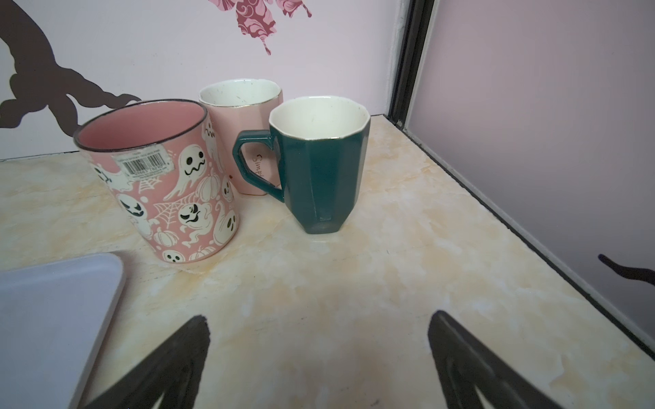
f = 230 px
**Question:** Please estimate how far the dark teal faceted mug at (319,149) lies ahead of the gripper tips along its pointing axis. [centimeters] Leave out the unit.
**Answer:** 11.2

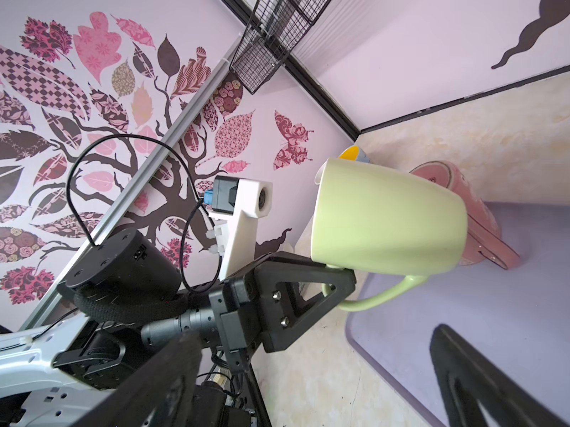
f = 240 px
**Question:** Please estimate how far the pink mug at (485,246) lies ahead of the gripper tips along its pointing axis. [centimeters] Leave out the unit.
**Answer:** 16.1

